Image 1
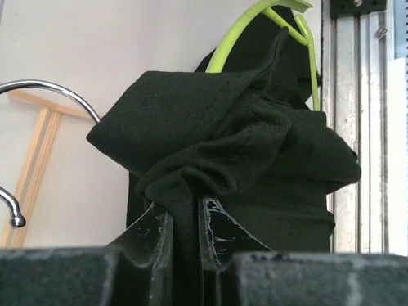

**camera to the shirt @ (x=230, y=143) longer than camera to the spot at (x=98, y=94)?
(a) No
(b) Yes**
a

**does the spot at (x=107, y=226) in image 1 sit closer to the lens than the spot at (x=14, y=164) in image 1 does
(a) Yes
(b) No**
a

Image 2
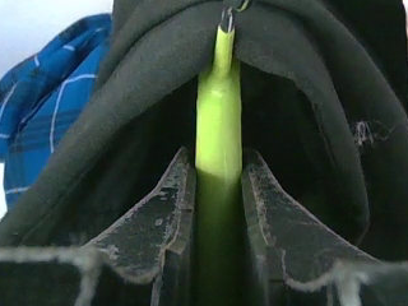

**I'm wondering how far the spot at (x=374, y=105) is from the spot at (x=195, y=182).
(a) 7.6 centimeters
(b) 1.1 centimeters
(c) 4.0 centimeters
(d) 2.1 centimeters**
a

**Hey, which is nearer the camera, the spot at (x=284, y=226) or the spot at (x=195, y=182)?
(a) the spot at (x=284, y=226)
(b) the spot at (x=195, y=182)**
a

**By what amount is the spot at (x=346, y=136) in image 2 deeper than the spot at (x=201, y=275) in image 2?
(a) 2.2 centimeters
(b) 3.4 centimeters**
b

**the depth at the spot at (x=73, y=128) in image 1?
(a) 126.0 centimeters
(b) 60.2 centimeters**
b

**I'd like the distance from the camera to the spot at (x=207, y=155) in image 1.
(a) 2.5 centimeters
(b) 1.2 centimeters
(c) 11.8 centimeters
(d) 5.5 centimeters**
c

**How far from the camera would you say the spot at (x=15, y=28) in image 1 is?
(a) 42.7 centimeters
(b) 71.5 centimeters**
b

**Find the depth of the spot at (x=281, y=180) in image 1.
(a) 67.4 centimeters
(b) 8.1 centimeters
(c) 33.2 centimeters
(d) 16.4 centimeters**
d

